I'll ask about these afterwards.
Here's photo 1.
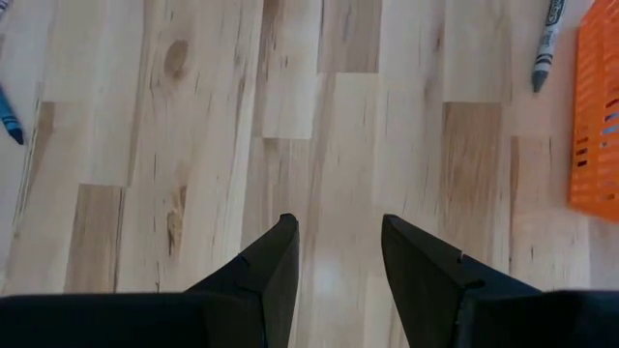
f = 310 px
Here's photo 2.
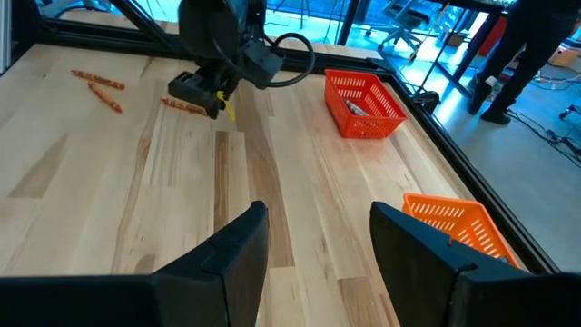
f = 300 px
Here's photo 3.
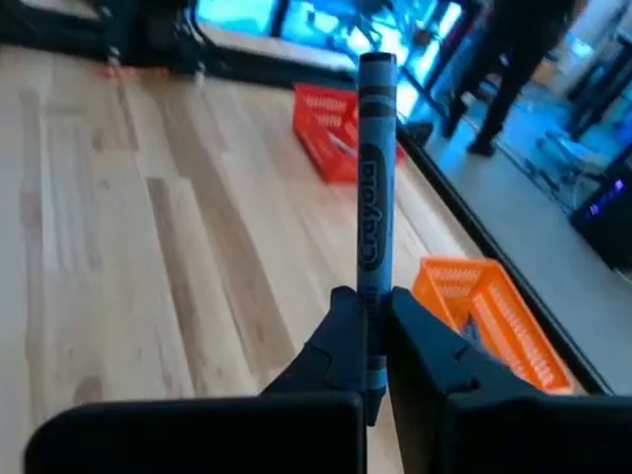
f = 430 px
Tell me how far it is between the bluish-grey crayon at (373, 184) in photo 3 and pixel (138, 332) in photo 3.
288 mm.
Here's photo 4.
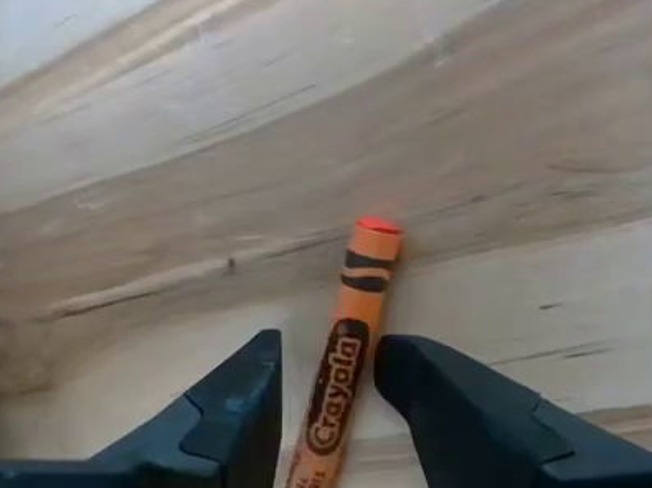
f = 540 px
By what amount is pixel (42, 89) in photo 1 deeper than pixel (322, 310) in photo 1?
43 mm.
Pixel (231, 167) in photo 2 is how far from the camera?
411 mm.
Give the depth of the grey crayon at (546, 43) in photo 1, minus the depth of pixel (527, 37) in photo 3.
-2447 mm.
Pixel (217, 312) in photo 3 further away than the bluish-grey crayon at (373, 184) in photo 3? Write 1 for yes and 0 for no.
1
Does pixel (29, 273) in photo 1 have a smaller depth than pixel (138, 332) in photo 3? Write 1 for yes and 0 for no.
1
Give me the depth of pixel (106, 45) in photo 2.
549 mm.
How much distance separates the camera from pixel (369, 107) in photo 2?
600 mm.
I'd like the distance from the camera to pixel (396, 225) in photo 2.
85 mm.
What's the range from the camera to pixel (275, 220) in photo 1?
217 mm.
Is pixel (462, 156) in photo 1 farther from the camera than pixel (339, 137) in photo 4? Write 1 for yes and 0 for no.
1
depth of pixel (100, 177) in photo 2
353 mm.
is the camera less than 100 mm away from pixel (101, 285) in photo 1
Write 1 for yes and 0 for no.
0
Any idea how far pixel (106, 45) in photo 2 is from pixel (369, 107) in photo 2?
519 mm.
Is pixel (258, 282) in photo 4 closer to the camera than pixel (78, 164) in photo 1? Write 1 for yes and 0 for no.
1
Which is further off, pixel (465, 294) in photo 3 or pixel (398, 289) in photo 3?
Pixel (465, 294) in photo 3.
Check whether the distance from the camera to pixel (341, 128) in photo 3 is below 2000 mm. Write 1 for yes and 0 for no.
1
